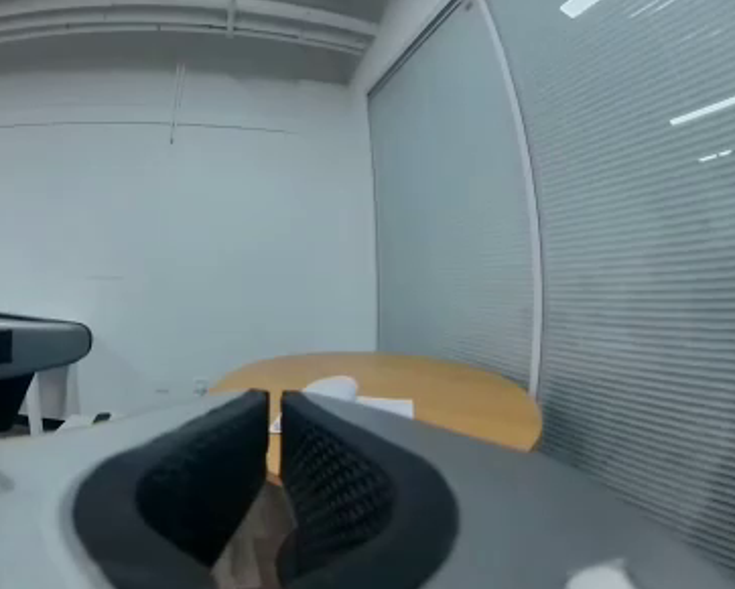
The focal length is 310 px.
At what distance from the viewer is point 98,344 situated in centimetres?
149.2

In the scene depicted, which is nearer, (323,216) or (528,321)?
(528,321)

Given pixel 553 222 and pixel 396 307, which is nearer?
pixel 553 222

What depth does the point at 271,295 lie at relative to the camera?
1.999 meters

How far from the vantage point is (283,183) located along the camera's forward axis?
2.034 meters

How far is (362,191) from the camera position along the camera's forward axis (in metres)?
2.167

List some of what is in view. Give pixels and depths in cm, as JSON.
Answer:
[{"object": "table", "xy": [457, 407], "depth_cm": 89.3}]

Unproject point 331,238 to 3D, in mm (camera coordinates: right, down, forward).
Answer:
(-246, -398, 2182)

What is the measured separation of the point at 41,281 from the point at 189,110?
1.639m

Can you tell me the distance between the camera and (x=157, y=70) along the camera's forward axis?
154.8 cm

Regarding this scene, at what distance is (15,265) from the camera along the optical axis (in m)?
1.167

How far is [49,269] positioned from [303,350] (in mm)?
1841

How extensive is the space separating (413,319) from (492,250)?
0.629 meters

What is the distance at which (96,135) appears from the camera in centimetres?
137.3

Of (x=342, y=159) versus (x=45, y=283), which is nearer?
(x=45, y=283)

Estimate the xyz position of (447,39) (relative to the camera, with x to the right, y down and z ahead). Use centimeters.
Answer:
(50.5, -127.0, 130.8)

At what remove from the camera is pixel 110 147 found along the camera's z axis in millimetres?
1436

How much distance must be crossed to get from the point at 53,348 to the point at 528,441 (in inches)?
33.68
